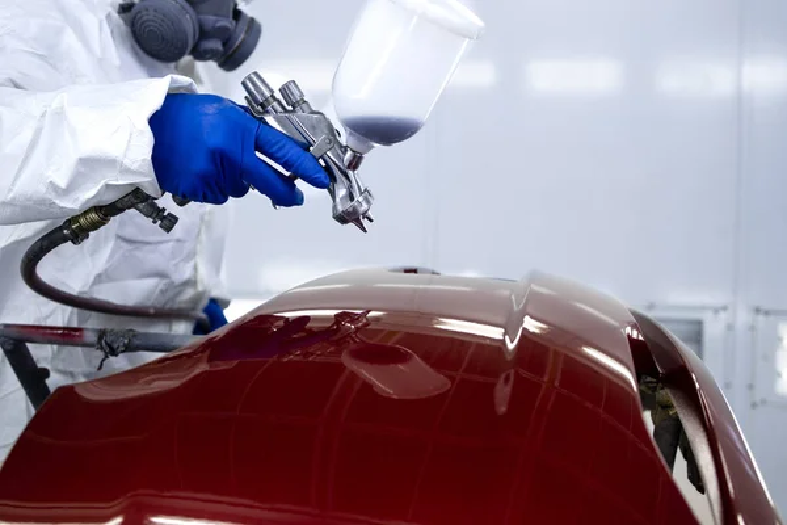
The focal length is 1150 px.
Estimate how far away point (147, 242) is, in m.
1.369
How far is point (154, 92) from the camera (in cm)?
104.3
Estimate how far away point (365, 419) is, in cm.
76.9
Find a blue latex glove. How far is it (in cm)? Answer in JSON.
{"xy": [224, 152], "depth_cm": 105.6}
